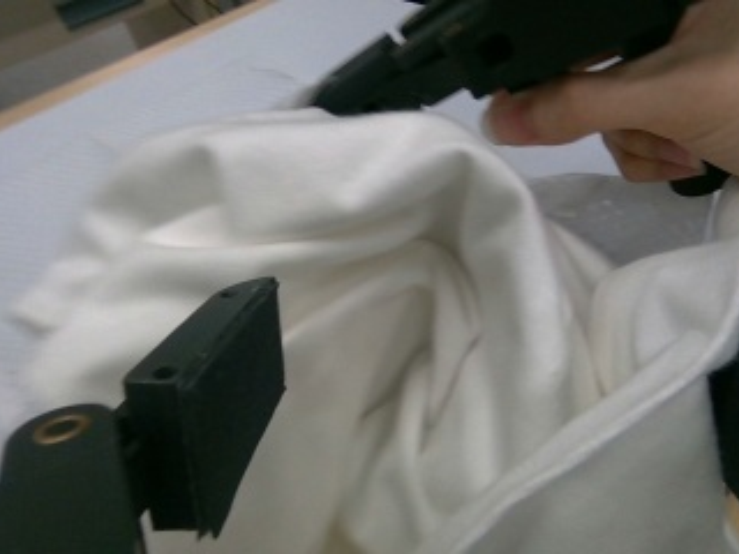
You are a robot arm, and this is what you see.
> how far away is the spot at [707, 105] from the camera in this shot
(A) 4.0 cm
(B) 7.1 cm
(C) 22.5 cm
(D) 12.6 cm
D
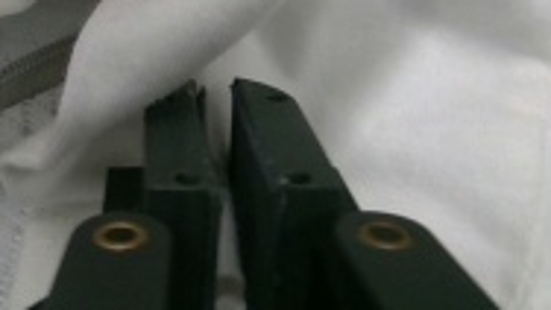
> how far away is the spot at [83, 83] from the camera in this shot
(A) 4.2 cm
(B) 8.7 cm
B
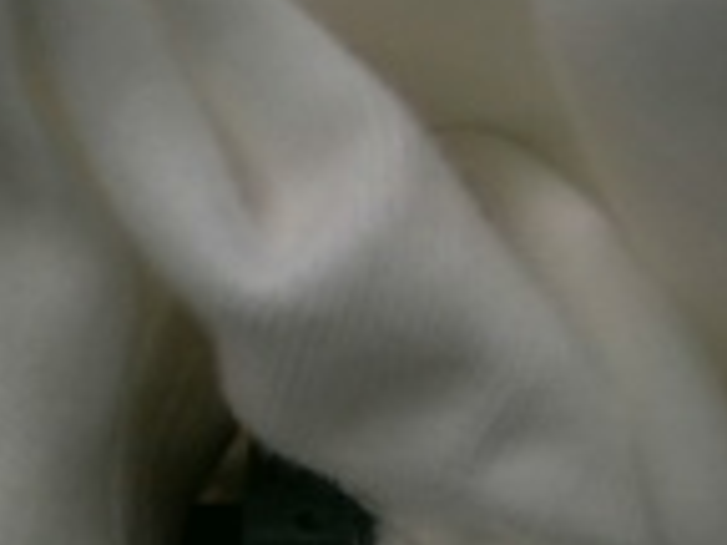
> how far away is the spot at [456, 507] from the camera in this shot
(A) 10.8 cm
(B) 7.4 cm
B
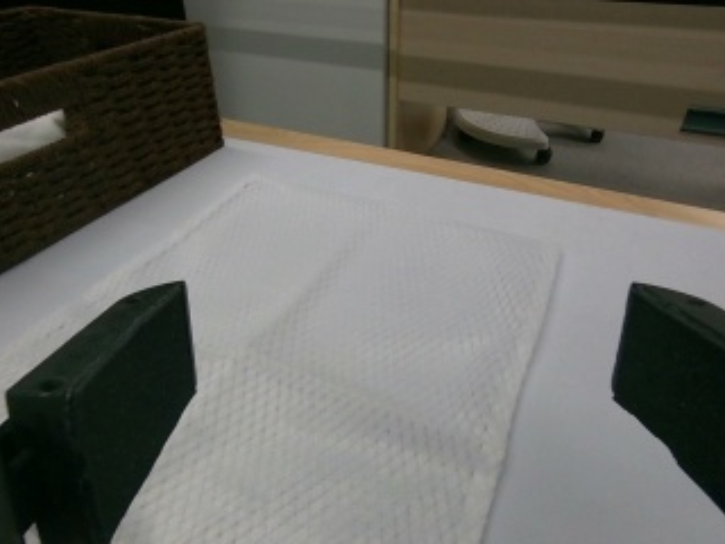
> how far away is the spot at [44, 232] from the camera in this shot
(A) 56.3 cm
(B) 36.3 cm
B
